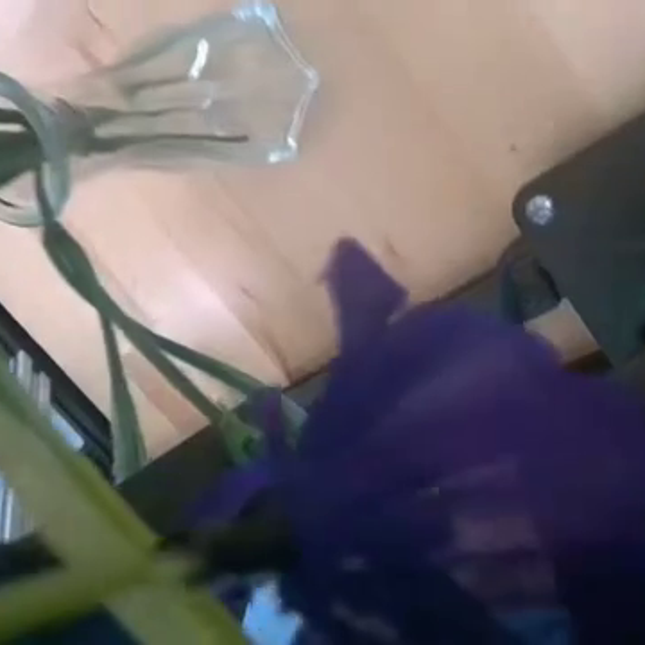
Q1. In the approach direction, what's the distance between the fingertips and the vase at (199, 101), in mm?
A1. 164

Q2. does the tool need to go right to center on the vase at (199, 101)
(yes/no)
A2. no

